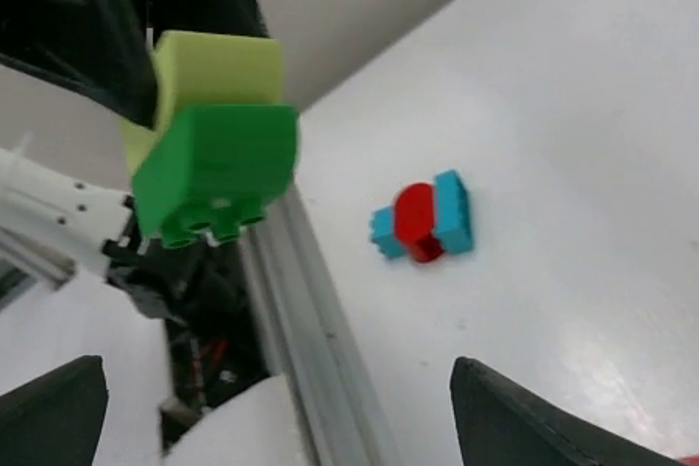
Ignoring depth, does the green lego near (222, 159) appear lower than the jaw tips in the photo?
No
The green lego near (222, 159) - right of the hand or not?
No
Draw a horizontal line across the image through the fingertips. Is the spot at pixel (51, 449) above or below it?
Below
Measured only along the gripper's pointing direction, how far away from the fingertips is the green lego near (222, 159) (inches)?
Roughly 1.5 inches
